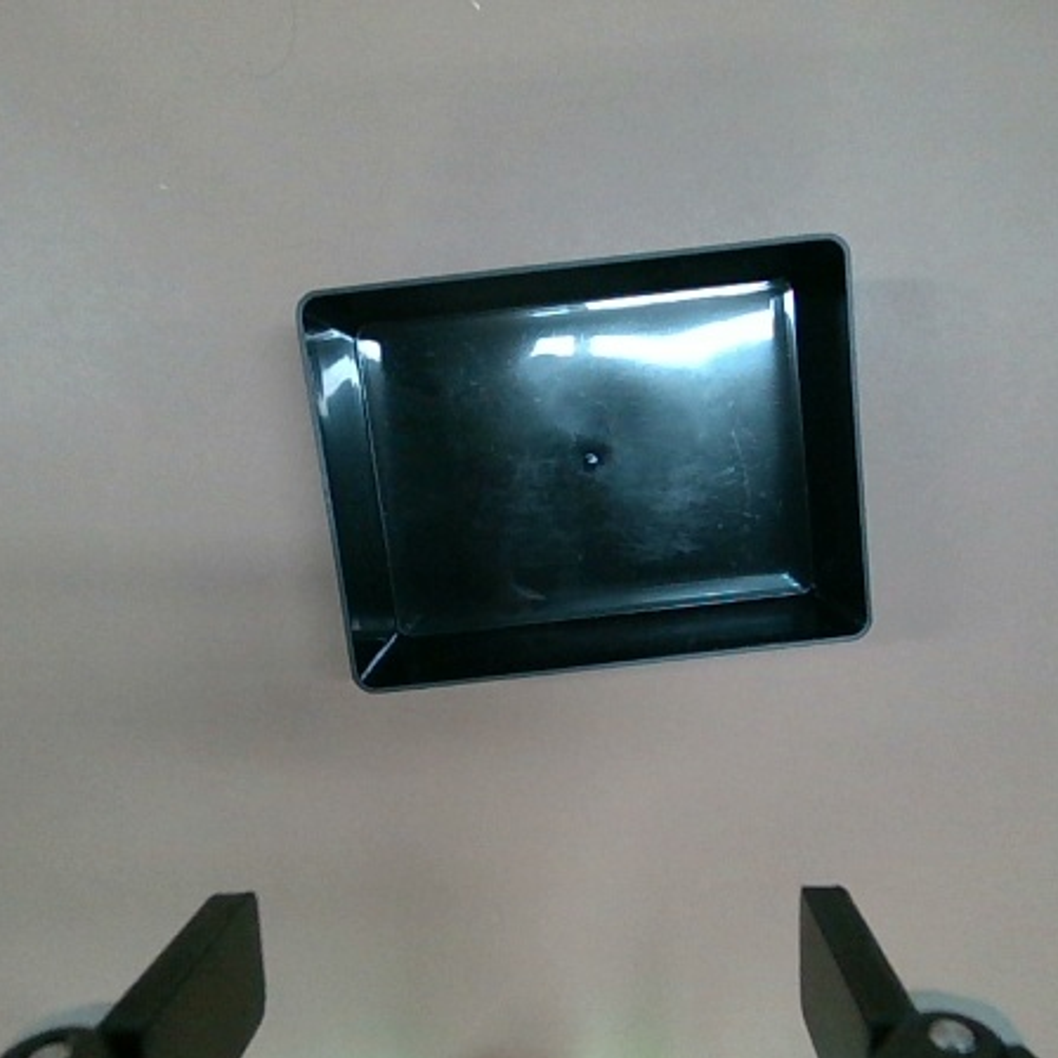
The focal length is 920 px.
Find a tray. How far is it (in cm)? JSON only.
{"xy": [593, 461], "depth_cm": 64.1}
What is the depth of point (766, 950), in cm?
70.3
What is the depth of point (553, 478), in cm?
64.3
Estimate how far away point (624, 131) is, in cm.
60.4
